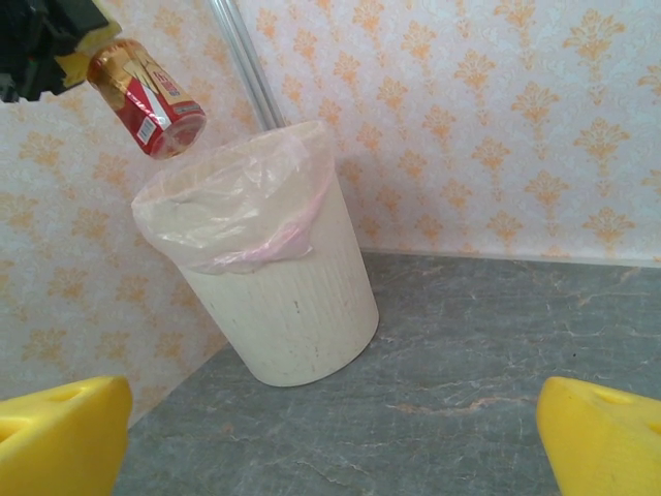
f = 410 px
If each half of the frame held a separate inventory, which half's inventory, left or right, would be missing the held bottle near 145,95?
right
Is a small leftward camera yaw a good way to centre the held bottle near 145,95?
yes
